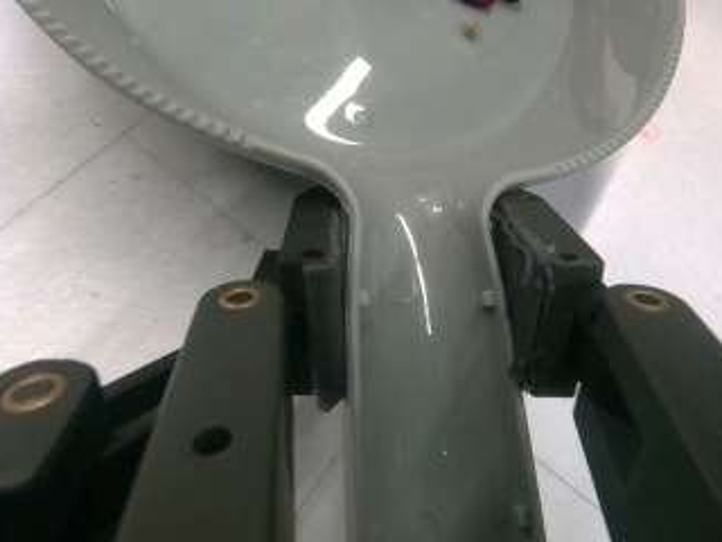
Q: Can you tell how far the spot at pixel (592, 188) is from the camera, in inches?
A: That's 5.9 inches.
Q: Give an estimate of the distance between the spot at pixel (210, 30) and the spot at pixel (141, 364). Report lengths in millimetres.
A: 82 millimetres or so.
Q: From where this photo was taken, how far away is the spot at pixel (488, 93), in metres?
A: I'd estimate 0.142 metres.
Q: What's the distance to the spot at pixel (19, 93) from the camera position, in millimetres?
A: I'd estimate 128 millimetres.
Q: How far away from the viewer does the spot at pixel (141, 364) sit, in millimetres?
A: Estimated at 110 millimetres.
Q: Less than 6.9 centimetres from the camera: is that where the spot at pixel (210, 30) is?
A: No
